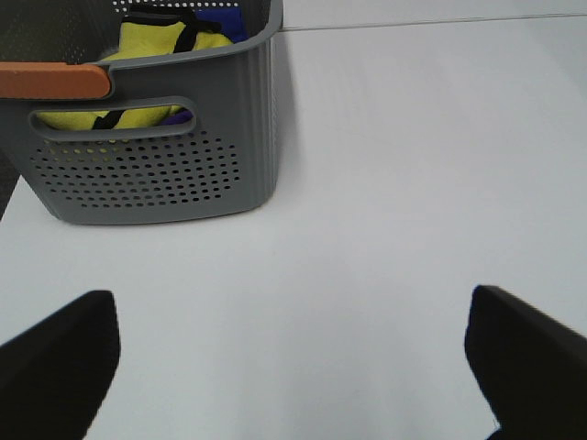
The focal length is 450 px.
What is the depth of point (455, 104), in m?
0.54
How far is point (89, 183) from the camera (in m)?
0.38
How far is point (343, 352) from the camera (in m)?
0.35
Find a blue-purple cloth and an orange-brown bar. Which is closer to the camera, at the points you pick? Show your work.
Blue-purple cloth: pixel (229, 23), depth ≈ 57.9 cm
Orange-brown bar: pixel (54, 81), depth ≈ 28.8 cm
Compare the depths: 28.8 < 57.9
Answer: orange-brown bar
